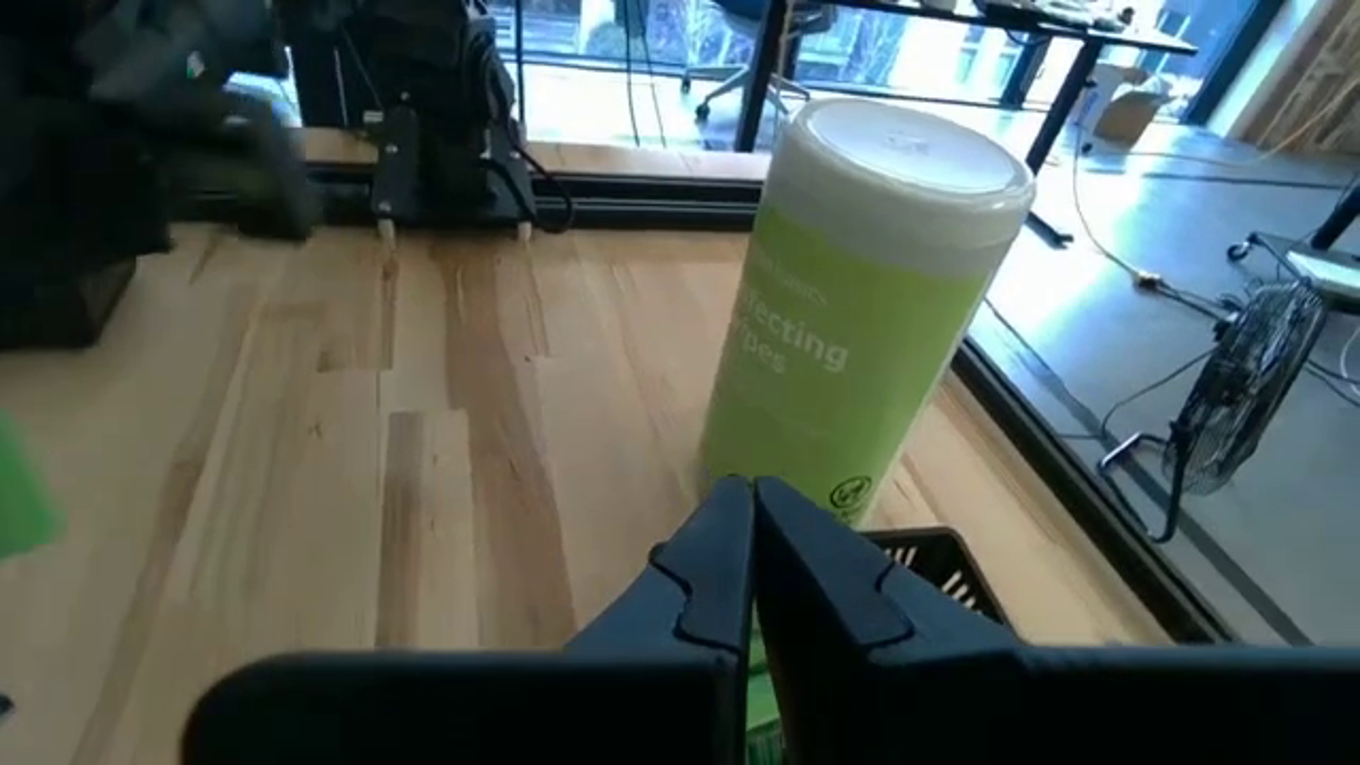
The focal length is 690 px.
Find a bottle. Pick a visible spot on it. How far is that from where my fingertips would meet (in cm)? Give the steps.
Where the fingertips would meet: at (760, 500), depth ~ 10.9 cm
Bottle: at (899, 194), depth ~ 24.5 cm
Forward = object depth - fingertip depth = 24.5 - 10.9 = 13.6 cm
Right of the fingertips ~ 6.3 cm
Down from the fingertips ~ -8.6 cm
Total distance = sqrt(forward**2 + right**2 + down**2) = sqrt(13.6**2 + 6.3**2 + (-8.6)**2) = 17.3 cm
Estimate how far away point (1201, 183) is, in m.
3.816
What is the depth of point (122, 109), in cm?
21.4
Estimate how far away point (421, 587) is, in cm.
32.5
